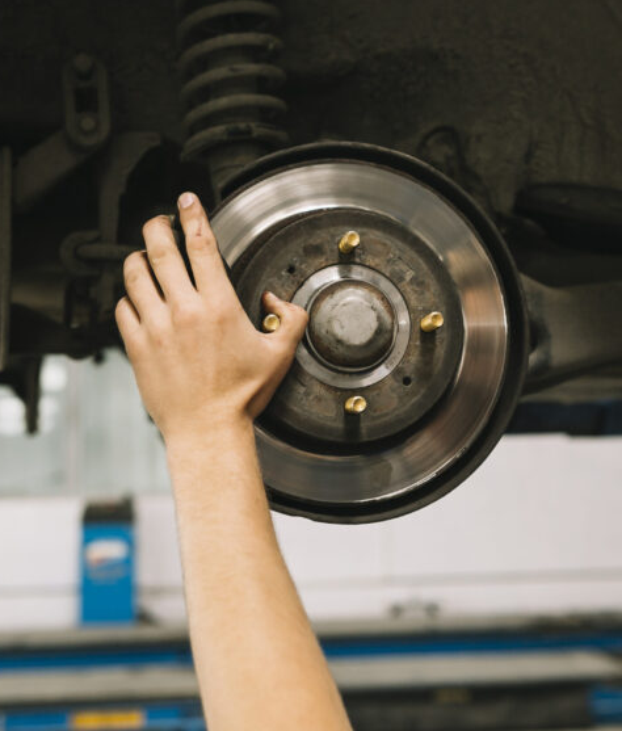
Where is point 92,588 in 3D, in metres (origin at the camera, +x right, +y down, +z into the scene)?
(-0.93, 0.95, 3.84)

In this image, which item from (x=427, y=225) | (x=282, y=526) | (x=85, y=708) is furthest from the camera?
(x=282, y=526)

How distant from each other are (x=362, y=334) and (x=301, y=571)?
356 cm

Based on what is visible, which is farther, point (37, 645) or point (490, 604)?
point (490, 604)

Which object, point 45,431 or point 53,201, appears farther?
point 45,431

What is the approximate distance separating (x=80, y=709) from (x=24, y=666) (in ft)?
1.38

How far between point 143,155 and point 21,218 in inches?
8.4

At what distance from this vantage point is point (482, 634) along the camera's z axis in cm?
369

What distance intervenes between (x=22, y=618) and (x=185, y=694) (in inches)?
45.3

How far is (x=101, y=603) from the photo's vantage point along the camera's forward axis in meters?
3.81

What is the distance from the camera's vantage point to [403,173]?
2.39ft

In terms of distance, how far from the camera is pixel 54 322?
1.12 m

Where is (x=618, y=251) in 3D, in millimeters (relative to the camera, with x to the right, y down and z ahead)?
(357, -132, 1039)

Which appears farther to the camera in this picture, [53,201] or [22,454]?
[22,454]

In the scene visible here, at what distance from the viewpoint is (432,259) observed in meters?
0.70

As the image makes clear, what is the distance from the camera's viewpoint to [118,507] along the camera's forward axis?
154 inches

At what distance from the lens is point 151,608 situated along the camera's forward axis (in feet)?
13.2

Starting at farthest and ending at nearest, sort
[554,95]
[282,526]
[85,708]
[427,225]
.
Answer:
[282,526]
[85,708]
[554,95]
[427,225]

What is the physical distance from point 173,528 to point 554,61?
134 inches

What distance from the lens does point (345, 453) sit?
2.30 ft

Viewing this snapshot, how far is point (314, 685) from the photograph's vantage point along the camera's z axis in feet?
1.55

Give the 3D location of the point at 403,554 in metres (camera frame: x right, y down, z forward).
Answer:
(0.43, 0.88, 4.17)

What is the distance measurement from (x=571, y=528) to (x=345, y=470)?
382 cm
